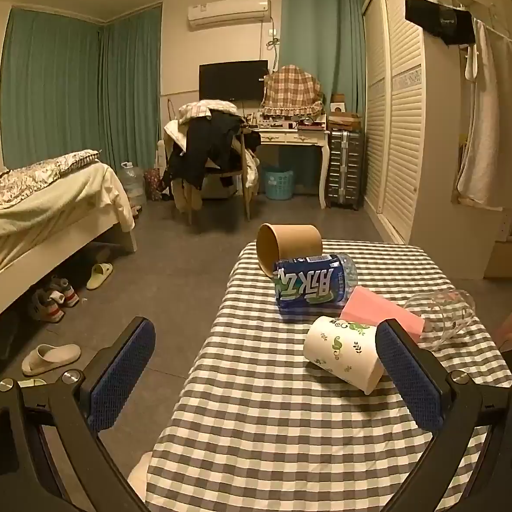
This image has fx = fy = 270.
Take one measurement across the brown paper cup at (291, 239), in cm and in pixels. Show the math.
Physical size ≈ 11.3 cm
Opposite edges: (257, 255), (316, 228)
Size in pixels = √((316 - 257)² + (255 - 228)²) = 65 px
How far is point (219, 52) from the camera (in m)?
2.292
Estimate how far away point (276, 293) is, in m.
0.352
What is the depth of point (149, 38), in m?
2.302
